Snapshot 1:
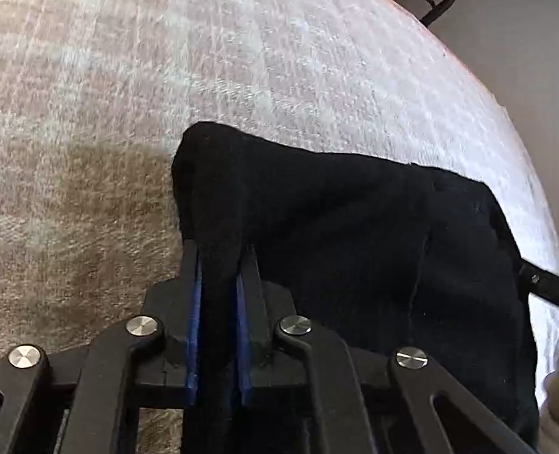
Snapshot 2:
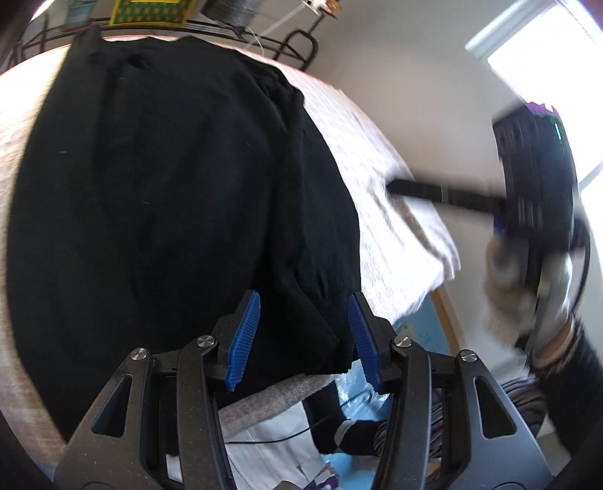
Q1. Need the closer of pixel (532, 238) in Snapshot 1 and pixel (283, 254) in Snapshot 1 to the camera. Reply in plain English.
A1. Of pixel (532, 238) in Snapshot 1 and pixel (283, 254) in Snapshot 1, the shallower in depth is pixel (283, 254) in Snapshot 1.

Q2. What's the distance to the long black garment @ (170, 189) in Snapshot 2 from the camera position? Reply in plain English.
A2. The camera's distance to the long black garment @ (170, 189) in Snapshot 2 comes out to 168 millimeters.

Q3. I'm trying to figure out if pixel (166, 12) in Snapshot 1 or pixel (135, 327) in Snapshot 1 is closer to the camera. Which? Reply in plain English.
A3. Of the two, pixel (166, 12) in Snapshot 1 and pixel (135, 327) in Snapshot 1, the one nearest the camera is pixel (135, 327) in Snapshot 1.

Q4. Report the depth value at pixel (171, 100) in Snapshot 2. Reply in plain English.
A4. Pixel (171, 100) in Snapshot 2 sits 216 millimeters from the camera.

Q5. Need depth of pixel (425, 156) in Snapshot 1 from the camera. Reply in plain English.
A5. The image puts pixel (425, 156) in Snapshot 1 at a depth of 307 millimeters.

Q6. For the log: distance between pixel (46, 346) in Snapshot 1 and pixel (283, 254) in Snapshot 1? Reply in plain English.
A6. The distance from pixel (46, 346) in Snapshot 1 to pixel (283, 254) in Snapshot 1 is 95 millimeters.

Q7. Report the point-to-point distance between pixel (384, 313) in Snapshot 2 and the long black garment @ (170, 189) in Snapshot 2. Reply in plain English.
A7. Going straight from pixel (384, 313) in Snapshot 2 to the long black garment @ (170, 189) in Snapshot 2 covers 250 millimeters.

